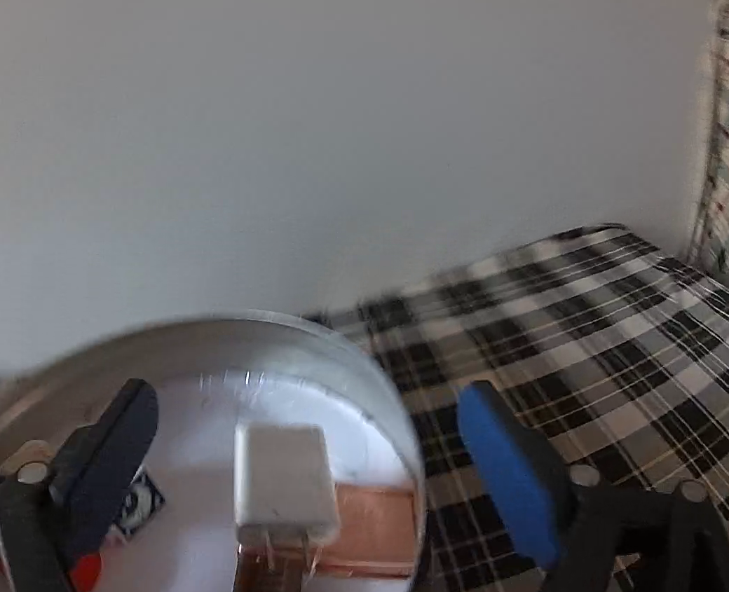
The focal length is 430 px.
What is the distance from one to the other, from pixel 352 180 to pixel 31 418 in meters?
0.300

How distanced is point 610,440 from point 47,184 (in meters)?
0.438

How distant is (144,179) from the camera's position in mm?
296

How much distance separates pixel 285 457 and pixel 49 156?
12.00 inches

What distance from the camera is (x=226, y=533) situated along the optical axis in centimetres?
18.2

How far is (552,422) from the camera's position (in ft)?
0.740

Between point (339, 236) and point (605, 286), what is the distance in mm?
237

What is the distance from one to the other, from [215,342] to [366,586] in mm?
178

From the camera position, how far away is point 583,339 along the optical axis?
0.925 feet

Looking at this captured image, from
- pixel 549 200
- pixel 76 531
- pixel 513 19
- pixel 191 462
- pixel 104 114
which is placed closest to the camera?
pixel 76 531

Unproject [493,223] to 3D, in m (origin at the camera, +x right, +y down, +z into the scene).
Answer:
(0.121, -0.066, 0.386)

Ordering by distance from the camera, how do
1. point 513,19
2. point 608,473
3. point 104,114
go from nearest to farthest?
point 608,473, point 104,114, point 513,19

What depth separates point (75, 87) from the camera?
0.813ft

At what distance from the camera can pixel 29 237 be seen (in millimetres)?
289

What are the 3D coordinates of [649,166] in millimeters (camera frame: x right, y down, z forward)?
(339, -140, 407)

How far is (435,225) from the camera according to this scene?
373mm

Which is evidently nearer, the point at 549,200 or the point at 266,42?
the point at 266,42

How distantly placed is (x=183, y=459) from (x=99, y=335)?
190 millimetres

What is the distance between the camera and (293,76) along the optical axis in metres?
0.289

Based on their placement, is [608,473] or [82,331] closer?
[608,473]

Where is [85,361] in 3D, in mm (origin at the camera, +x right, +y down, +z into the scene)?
(-182, 47, 240)

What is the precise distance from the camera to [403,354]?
309 millimetres

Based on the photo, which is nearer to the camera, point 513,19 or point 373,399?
point 373,399
